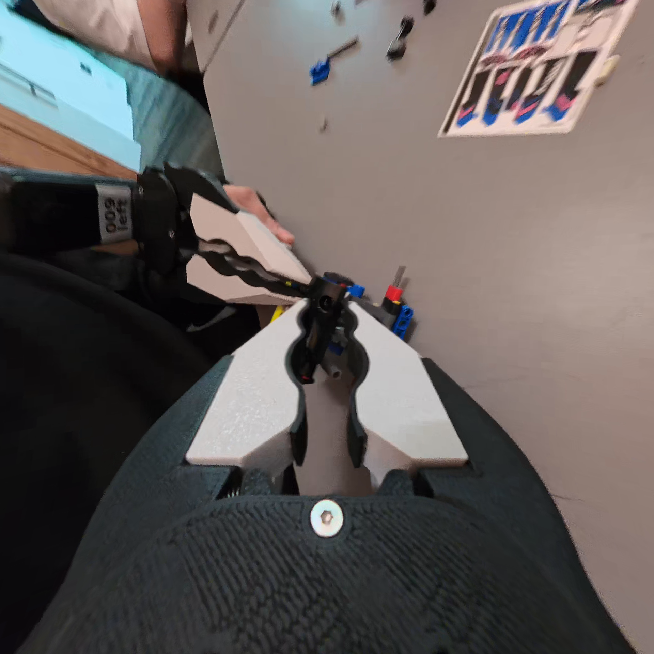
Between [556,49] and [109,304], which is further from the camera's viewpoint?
[109,304]

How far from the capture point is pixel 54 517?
7.76 inches

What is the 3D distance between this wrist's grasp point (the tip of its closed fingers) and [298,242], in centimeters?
14.9

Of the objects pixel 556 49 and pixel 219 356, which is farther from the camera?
pixel 219 356

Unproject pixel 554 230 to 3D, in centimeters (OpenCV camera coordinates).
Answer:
(12.6, -5.4, 15.2)

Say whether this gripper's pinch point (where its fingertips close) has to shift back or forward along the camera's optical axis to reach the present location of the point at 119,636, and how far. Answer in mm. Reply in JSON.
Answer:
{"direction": "back", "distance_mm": 115}

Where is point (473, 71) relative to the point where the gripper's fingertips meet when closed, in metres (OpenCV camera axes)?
(0.102, -0.164, 0.039)

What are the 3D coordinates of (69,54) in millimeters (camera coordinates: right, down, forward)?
(-3175, -3364, 3389)

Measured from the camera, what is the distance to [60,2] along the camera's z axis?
614 millimetres

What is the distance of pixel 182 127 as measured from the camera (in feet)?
8.240

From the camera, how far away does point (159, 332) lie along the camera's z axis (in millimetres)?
298

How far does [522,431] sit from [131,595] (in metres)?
0.174

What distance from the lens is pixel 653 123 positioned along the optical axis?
0.134 meters

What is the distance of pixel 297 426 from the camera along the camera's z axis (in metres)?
0.071

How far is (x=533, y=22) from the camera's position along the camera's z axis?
0.172 metres

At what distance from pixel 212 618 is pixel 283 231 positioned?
21.3 cm

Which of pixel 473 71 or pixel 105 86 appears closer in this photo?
pixel 473 71

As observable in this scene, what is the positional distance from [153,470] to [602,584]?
19.3 cm

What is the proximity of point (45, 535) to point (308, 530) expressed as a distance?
0.859ft

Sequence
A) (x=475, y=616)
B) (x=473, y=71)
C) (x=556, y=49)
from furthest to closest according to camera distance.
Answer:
(x=473, y=71)
(x=556, y=49)
(x=475, y=616)

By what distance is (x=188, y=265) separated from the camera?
20.5 cm

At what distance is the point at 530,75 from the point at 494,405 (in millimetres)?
203

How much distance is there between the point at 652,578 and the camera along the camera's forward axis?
0.115 m

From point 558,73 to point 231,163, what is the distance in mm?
363

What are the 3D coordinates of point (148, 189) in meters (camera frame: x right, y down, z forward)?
(-0.130, -0.100, 0.201)

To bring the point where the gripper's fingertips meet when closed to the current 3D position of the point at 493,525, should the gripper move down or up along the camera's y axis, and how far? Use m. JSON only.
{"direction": "down", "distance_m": 0.052}

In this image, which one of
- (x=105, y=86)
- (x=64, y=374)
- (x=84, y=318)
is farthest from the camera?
(x=105, y=86)
